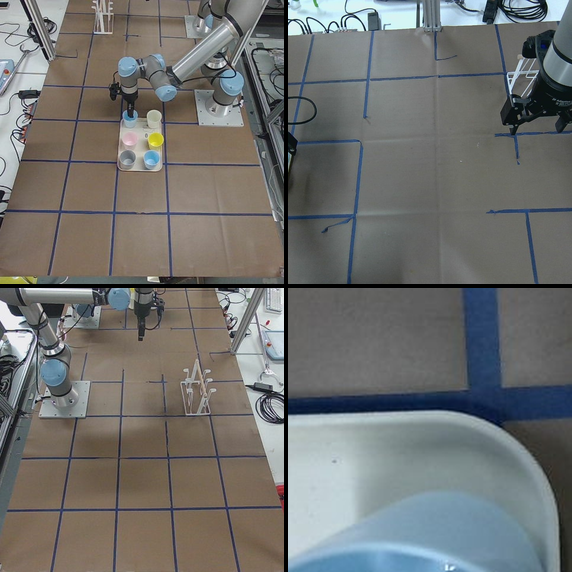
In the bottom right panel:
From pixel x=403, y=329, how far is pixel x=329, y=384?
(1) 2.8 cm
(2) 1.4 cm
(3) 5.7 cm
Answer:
(1)
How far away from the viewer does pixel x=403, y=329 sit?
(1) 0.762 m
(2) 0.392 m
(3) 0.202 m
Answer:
(3)
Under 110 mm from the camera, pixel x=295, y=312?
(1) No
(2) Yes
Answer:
(1)
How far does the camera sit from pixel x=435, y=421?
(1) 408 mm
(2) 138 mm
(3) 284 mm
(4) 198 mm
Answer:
(4)
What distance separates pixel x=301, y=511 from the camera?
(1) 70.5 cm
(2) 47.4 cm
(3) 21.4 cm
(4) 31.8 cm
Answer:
(3)
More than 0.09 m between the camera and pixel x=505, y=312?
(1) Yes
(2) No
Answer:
(1)
